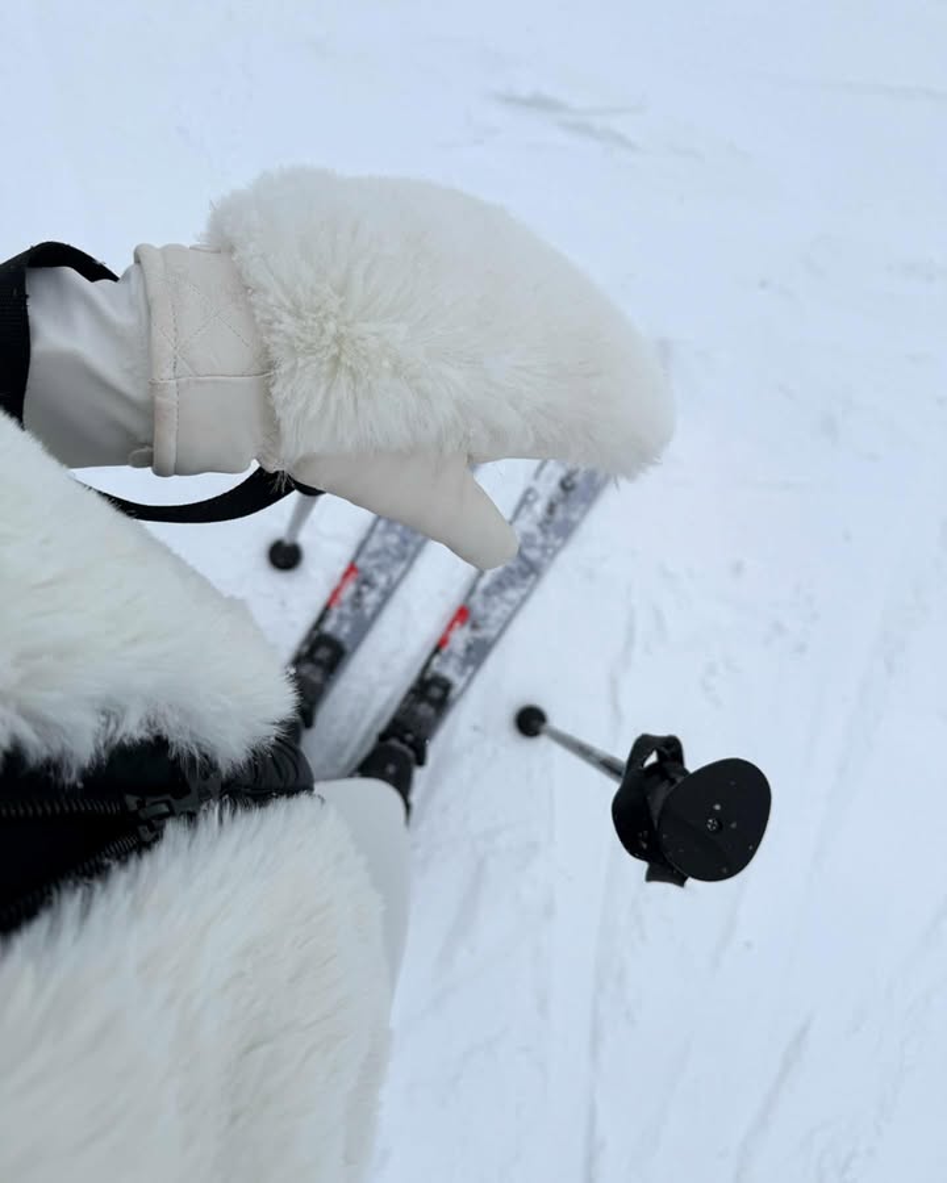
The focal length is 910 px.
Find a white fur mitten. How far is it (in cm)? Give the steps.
Position in the image: (388, 350)
Opposite edges: (147, 302), (668, 405)
Size in the image = √((668 - 147)² + (405 - 302)²) = 531 px
Physical size ≈ 32.4 cm
Depth = focal length × physical size / size in the image = 910 × 32.4 / 531 = 55.5 cm
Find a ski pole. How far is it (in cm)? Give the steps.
Position in the image: (674, 803)
Opposite edges: (516, 717), (758, 848)
Size in the image = √((758 - 516)² + (848 - 717)²) = 275 px
Physical size ≈ 19.6 cm
Depth = focal length × physical size / size in the image = 910 × 19.6 / 275 = 64.9 cm
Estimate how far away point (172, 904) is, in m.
0.41
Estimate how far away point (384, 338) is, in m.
0.54
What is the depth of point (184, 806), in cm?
44.4
